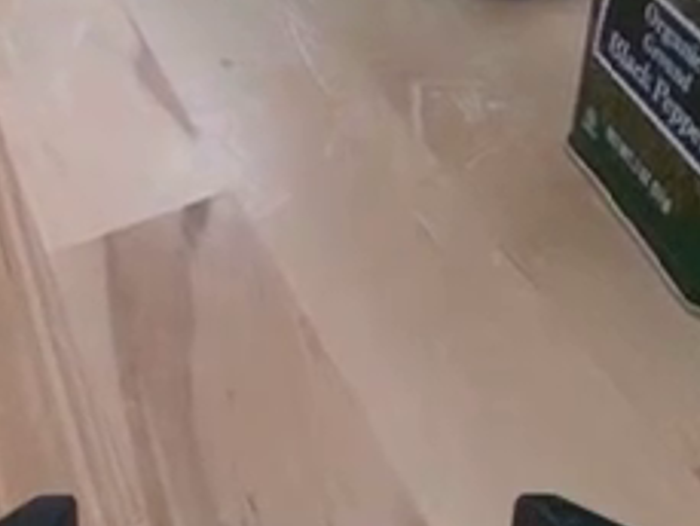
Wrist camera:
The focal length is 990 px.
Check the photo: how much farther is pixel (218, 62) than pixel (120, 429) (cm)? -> 7.7 cm
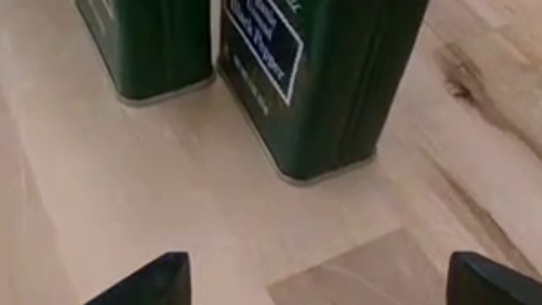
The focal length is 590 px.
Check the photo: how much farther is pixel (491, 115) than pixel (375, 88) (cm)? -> 4.5 cm
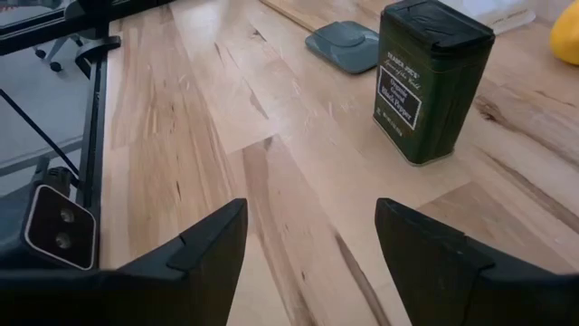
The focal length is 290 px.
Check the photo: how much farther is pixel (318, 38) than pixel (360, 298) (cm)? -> 15.6 cm
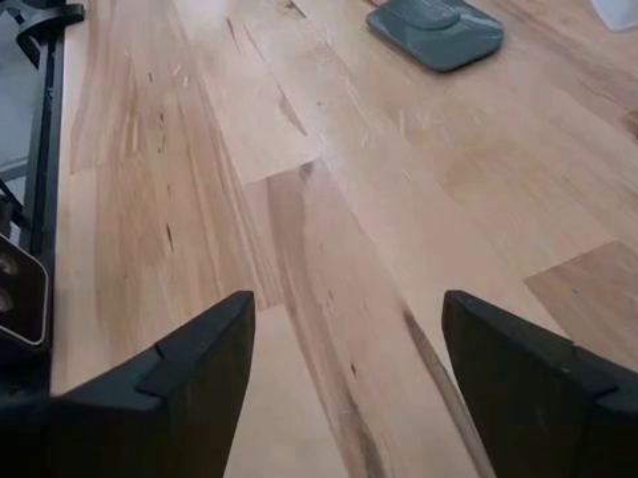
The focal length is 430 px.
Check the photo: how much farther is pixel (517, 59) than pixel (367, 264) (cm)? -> 7.0 cm
